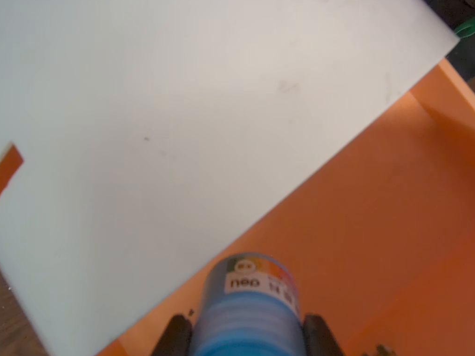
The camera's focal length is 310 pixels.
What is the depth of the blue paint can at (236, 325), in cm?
8.1
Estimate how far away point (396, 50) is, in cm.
9.6
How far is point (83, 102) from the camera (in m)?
0.093
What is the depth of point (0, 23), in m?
0.099
